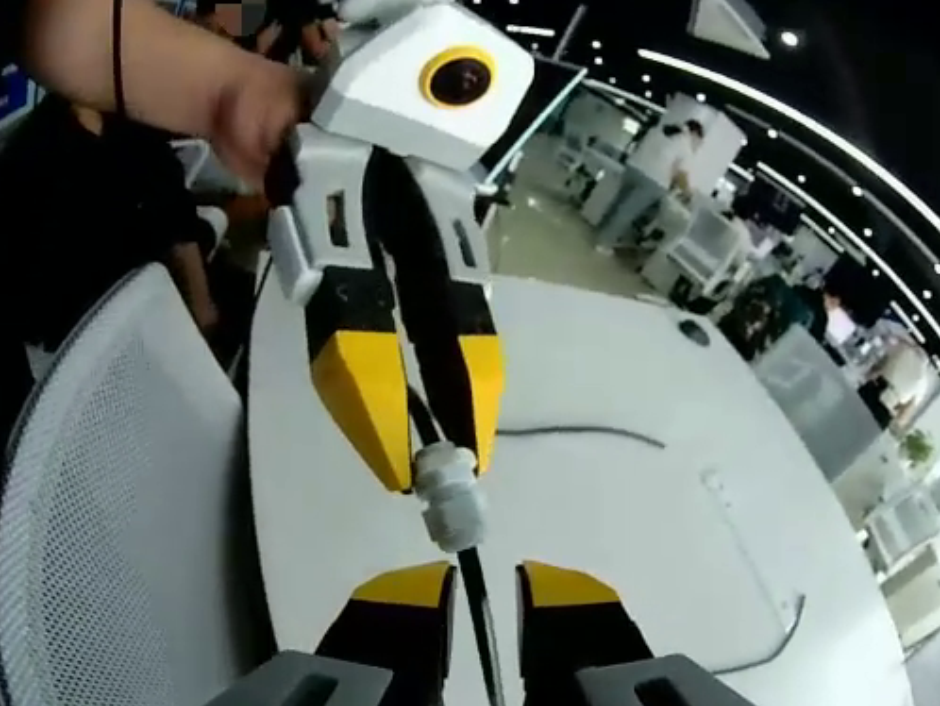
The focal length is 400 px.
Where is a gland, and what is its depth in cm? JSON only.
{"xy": [452, 497], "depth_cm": 11.0}
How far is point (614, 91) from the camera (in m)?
4.254
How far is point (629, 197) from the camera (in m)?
3.135
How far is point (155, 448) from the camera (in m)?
0.204
